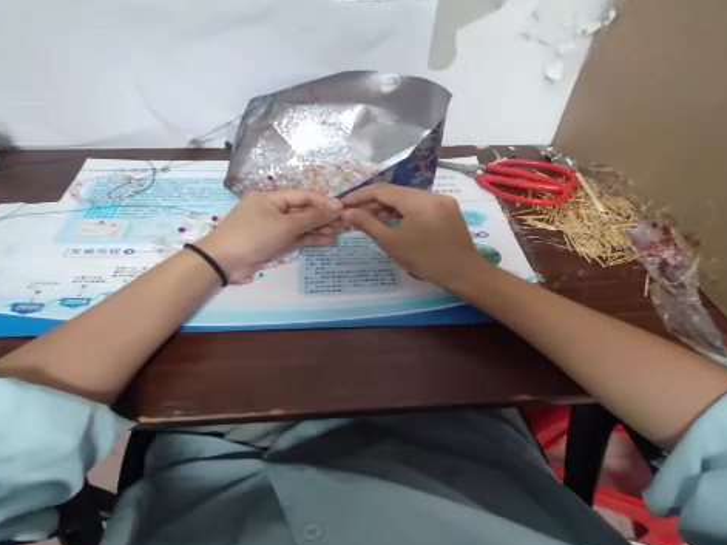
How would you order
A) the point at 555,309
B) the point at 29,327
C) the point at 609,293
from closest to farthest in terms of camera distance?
1. the point at 555,309
2. the point at 29,327
3. the point at 609,293

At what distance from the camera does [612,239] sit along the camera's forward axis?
0.45 meters

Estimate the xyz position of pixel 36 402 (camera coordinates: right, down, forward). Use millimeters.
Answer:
(-161, 85, 248)

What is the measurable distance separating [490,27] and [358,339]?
404 mm

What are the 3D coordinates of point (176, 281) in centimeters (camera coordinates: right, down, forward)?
(-12.4, 0.7, 33.1)

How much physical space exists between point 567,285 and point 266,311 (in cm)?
24.4

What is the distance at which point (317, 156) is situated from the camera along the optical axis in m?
0.51

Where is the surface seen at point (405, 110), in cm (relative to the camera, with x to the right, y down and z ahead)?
(4.5, -22.5, 50.6)

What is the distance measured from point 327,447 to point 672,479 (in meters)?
0.25

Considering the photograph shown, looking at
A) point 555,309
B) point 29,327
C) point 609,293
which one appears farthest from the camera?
point 609,293

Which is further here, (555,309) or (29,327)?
(29,327)

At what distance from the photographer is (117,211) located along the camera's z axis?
1.513ft

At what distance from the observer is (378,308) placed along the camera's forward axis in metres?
0.37

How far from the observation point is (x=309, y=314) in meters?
0.37

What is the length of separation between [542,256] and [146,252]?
1.122 ft

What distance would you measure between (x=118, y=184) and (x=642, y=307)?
1.635 feet

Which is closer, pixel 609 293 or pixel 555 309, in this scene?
pixel 555 309

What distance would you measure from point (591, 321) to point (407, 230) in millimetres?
144

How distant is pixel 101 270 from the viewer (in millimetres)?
404

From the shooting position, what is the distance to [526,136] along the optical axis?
56.8cm

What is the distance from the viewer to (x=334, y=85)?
48.9 cm

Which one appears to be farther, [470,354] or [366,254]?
[366,254]

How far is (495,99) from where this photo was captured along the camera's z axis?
1.723 feet
